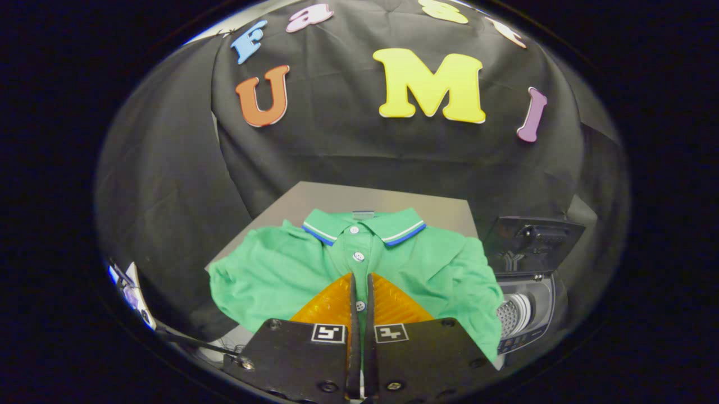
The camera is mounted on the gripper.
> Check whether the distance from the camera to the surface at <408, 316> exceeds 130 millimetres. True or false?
False
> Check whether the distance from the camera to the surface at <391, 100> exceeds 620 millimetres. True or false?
False
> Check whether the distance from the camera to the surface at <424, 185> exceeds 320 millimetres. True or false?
True
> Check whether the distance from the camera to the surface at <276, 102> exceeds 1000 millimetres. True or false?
False
